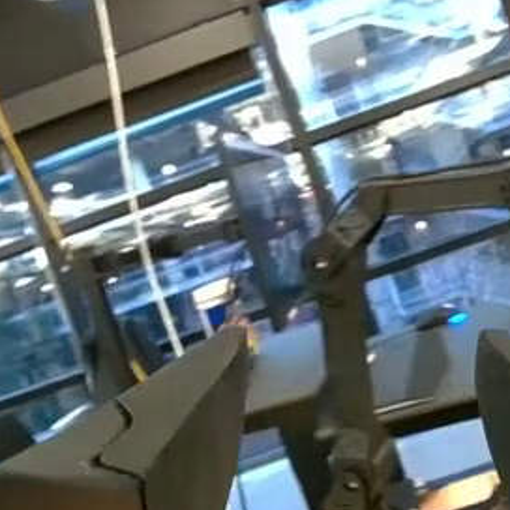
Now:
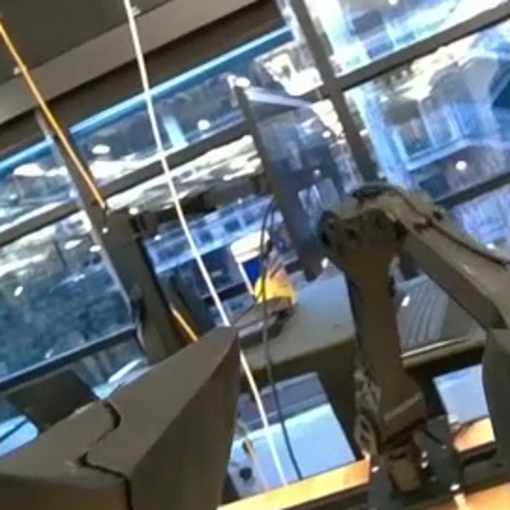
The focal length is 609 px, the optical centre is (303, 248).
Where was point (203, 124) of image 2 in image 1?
[168, 169]
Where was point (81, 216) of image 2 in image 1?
[36, 253]
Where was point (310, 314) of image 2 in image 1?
[273, 365]
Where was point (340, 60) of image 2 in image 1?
[308, 116]
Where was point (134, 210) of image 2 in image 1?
[95, 250]
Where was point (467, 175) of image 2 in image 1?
[427, 235]
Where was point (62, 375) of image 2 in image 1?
[2, 420]
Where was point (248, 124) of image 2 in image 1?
[217, 171]
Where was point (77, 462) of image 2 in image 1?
on the gripper
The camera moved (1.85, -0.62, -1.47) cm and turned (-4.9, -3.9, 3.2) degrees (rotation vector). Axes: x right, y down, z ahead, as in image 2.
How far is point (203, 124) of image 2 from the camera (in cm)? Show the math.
Same point in image 1: (168, 169)
Lens distortion: small
With the camera's turn undone = (168, 169) rotated by (4.9, 3.9, -3.2) degrees = (204, 123)
Disparity in x = 204 - 203 = 1 px, too small to triangulate
Estimated depth ≈ 321.8 cm
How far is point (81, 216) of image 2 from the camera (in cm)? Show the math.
Same point in image 1: (36, 253)
Lens distortion: small
With the camera's turn undone = (36, 253) rotated by (4.9, 3.9, -3.2) degrees = (83, 215)
Disparity in x = 83 - 81 = 2 px, too small to triangulate
Estimated depth ≈ 345.0 cm
